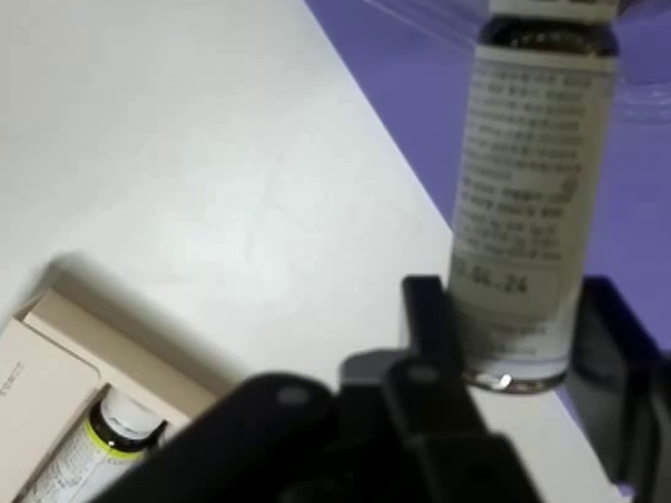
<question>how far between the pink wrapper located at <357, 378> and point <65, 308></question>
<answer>Not in the image</answer>
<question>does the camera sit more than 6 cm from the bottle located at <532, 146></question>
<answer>Yes</answer>
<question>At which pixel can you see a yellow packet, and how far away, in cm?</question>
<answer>Not in the image</answer>
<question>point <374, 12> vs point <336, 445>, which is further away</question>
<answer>Point <374, 12></answer>
